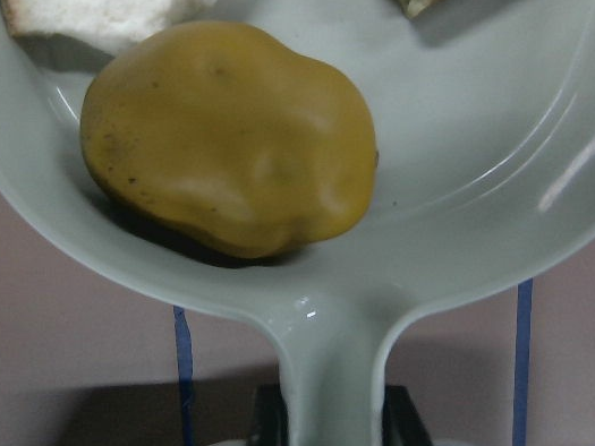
Tell me the distance between the spot at (210, 205) and the spot at (329, 382). [m]
They're about 0.058 meters apart.
Does the spot at (498, 224) lie beyond 0.07 meters of the camera? Return a boolean.
true
Camera-to-spot at (175, 234) range (m)?
Roughly 0.164 meters from the viewpoint.
What's the straight distance from the spot at (498, 224) over to the spot at (332, 308) (m)?
0.063 meters or so.
